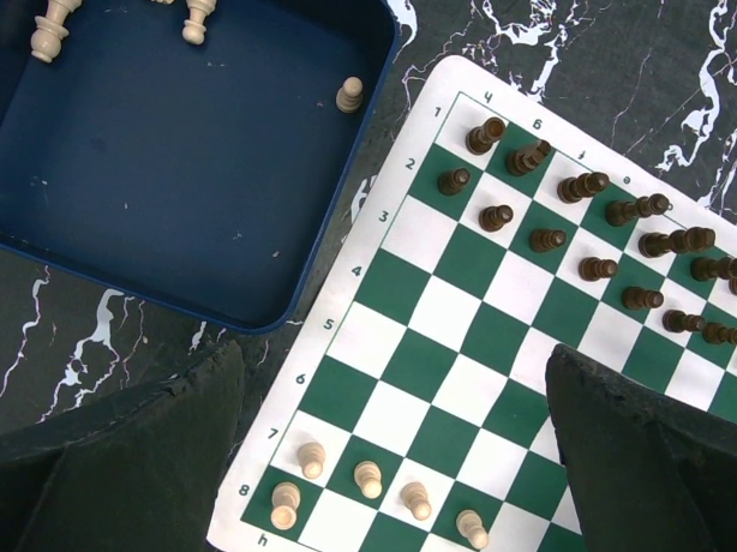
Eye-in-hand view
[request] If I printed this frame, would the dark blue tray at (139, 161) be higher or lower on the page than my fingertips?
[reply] Higher
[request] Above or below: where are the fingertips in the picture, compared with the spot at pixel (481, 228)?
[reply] Below
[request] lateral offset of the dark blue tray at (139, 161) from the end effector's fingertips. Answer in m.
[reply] Left: 0.146m
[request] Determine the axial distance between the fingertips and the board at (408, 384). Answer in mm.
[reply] ~81mm
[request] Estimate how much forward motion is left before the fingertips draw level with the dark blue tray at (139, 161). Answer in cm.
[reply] ~16.3cm
